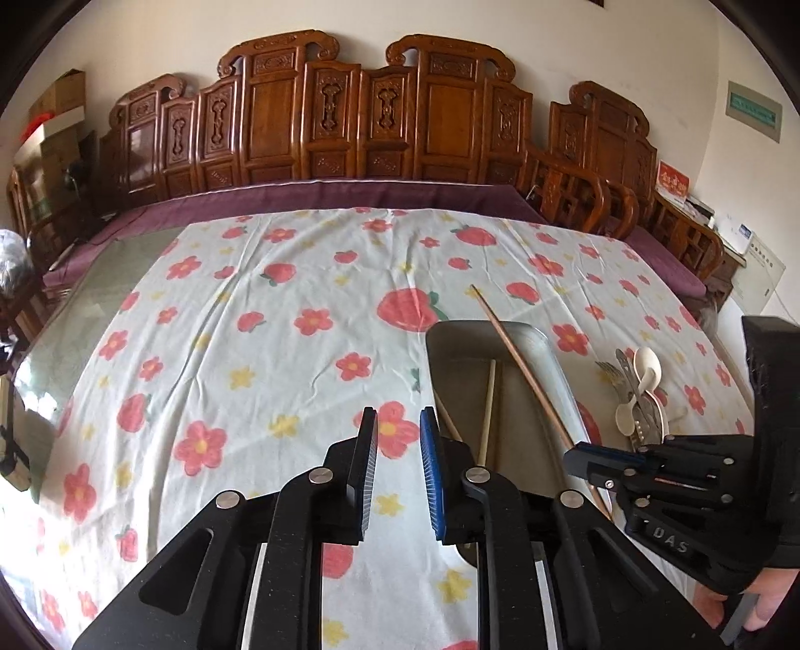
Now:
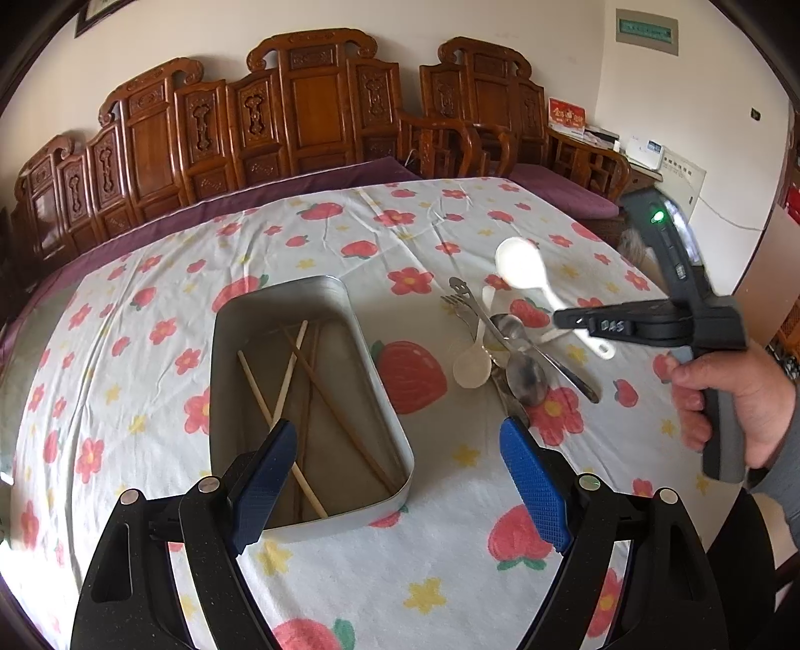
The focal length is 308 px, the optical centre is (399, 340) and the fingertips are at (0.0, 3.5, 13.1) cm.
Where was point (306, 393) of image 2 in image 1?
[496, 432]
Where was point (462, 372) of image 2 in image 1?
[615, 438]
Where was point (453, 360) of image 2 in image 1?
[607, 424]
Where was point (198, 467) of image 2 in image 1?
[376, 494]
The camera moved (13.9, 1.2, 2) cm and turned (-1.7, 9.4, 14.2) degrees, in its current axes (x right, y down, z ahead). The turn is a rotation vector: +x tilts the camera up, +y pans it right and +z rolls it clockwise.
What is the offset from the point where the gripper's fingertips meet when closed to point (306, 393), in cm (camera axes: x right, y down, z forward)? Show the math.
In image 1: (496, 432)
Lens distortion: too large to triangulate
Estimated depth ≈ 25.2 cm
Right of the camera ≈ -8.0 cm
Down from the camera ≈ 4.6 cm
Offset = (right, down, depth) − fingertips = (-8.0, 4.6, 25.2) − (0.0, 3.5, 13.1) = (-8.0, 1.1, 12.1) cm
Is that point where the fingertips would close? no
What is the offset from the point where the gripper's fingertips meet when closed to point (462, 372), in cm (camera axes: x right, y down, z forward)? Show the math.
In image 1: (615, 438)
Lens distortion: too large to triangulate
Estimated depth ≈ 26.1 cm
Right of the camera ≈ 5.5 cm
Down from the camera ≈ 2.8 cm
Offset = (right, down, depth) − fingertips = (5.5, 2.8, 26.1) − (0.0, 3.5, 13.1) = (5.5, -0.7, 13.0) cm
Is that point where the fingertips would close? no
